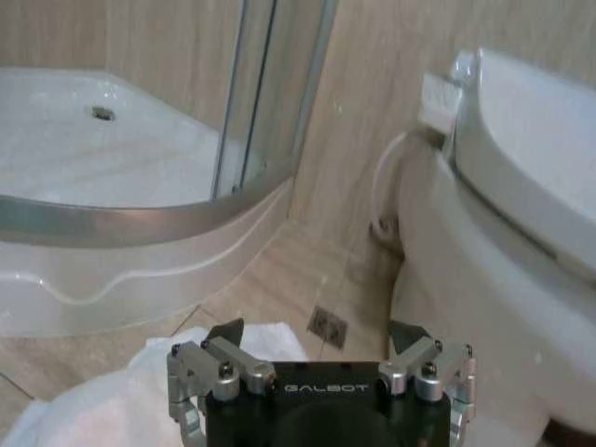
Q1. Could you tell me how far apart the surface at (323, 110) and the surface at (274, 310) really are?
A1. Roughly 471 mm.

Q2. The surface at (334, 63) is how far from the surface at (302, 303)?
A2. Close to 521 mm.

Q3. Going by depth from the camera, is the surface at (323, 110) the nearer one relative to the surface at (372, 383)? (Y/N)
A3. N

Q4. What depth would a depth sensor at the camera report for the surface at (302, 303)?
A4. 820 mm.

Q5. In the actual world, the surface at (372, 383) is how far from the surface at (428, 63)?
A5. ~842 mm

